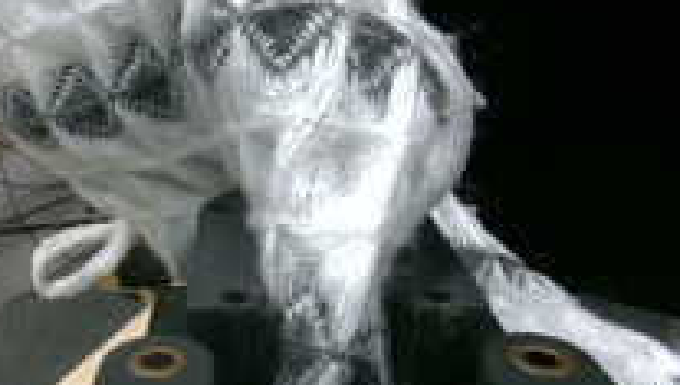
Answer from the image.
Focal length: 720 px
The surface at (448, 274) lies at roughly 9 cm from the camera.
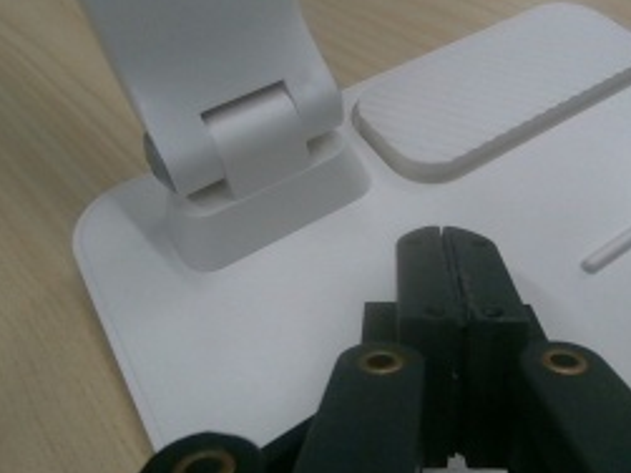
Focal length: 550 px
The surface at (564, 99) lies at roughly 14 cm from the camera.
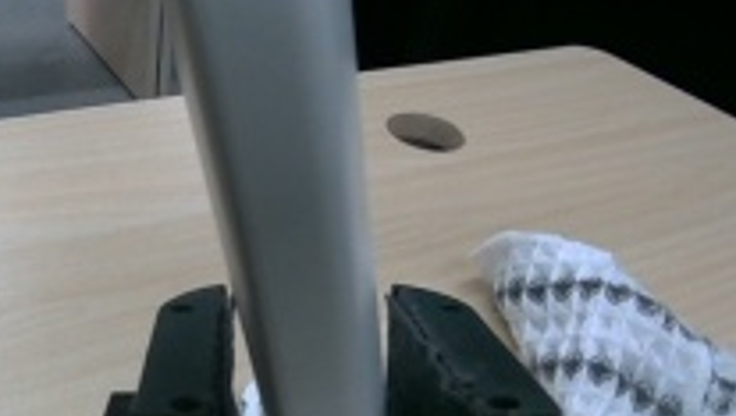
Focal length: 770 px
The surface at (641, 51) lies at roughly 135 cm from the camera.
